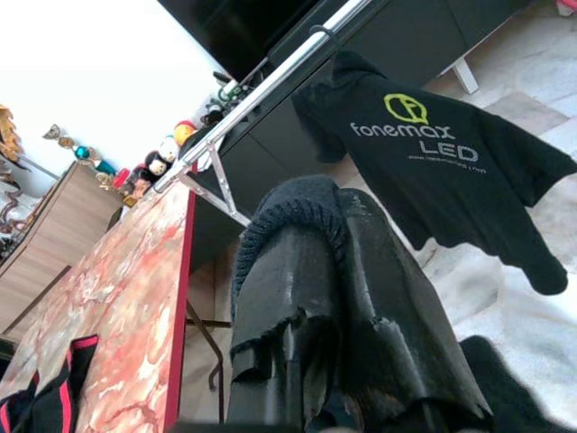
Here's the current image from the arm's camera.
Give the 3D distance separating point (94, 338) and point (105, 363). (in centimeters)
Around 11.9 cm
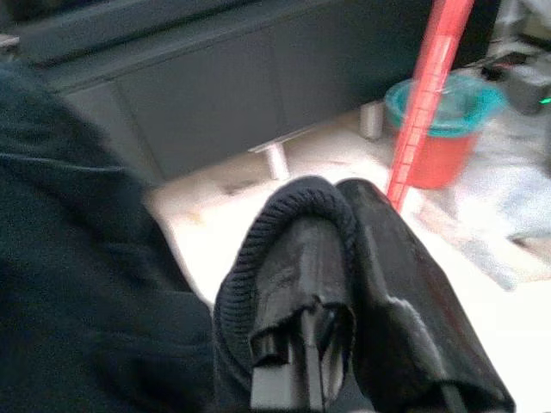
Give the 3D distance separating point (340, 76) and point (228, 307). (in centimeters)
Around 98.8 cm
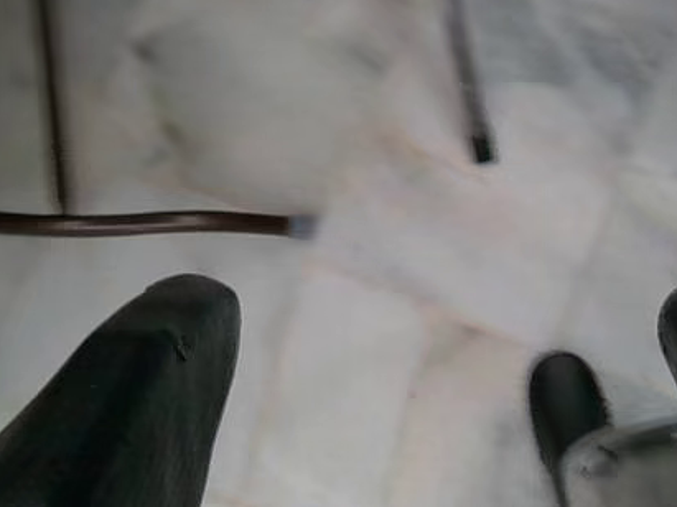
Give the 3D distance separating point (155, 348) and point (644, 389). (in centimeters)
Around 60.8 cm
